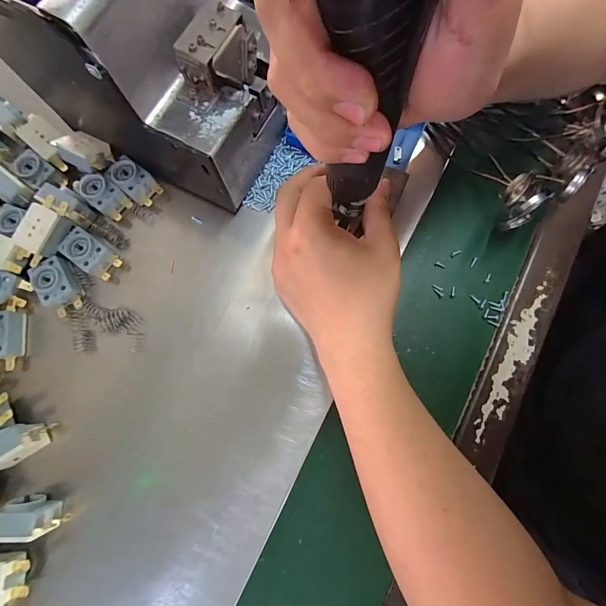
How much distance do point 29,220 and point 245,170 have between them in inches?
7.11

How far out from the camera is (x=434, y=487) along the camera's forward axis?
0.185 meters

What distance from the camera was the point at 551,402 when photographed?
288 mm

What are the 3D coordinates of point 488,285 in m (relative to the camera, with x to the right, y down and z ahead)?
(0.166, -0.016, 0.288)

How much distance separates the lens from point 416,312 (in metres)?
0.284

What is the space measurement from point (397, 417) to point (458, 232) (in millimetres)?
189

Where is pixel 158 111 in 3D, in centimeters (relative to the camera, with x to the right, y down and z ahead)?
(-9.9, -13.0, 22.0)

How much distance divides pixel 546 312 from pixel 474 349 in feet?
0.233

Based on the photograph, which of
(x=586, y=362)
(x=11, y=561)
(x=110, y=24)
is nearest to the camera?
(x=110, y=24)

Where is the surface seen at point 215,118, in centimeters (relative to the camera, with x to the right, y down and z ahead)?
(-6.0, -12.5, 21.9)

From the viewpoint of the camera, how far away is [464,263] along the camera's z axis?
0.293m

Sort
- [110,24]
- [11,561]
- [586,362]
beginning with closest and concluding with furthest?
[110,24] → [11,561] → [586,362]

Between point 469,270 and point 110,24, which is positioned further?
point 469,270

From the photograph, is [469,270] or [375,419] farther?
[469,270]

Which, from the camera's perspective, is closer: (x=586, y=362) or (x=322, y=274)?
(x=322, y=274)

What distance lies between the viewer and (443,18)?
0.099 m

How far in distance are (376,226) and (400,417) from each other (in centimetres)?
12.8

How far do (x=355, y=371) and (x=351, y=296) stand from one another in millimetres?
47

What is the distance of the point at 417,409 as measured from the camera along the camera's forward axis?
21.0cm

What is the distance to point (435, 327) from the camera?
28.3cm

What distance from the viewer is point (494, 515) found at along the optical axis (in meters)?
0.207

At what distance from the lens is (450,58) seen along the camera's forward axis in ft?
0.354

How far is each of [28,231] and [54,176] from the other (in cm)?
6.4
